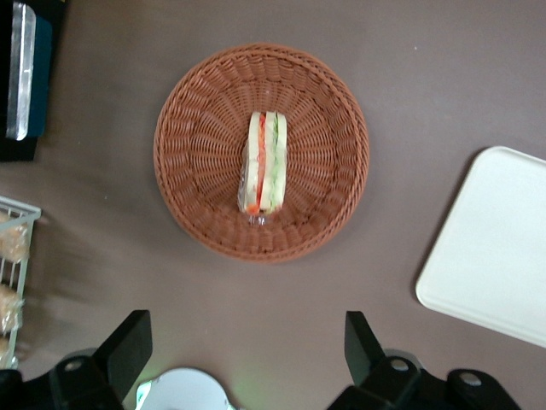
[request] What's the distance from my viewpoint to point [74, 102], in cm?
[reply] 50.3 cm.
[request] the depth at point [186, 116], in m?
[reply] 0.468 m.
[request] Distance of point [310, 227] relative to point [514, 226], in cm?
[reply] 30.9 cm.
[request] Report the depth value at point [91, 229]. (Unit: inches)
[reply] 21.5 in.
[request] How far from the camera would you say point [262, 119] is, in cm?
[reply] 44.4 cm.
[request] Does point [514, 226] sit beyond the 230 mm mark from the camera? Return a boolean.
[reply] True
